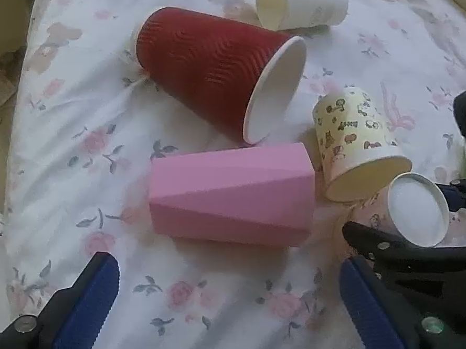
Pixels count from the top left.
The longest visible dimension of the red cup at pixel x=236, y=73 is 13.3 cm.
